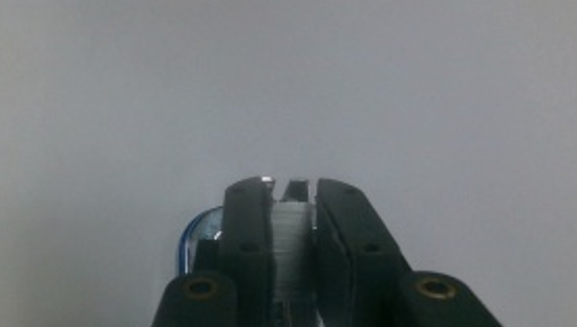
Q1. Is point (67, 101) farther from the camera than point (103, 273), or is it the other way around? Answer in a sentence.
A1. As for point (67, 101) and point (103, 273), the farther away is point (67, 101).

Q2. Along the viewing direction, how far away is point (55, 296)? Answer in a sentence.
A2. Measured from the camera, point (55, 296) is 5.2 in away.

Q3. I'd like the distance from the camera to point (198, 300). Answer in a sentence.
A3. Point (198, 300) is at a depth of 2.6 in.

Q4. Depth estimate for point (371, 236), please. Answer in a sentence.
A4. Looking through the camera, point (371, 236) is about 3.2 in away.

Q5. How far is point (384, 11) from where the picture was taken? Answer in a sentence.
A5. Point (384, 11) has a depth from the camera of 8.8 in.

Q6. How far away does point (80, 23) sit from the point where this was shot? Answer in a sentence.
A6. From the lens, point (80, 23) is about 7.6 in away.

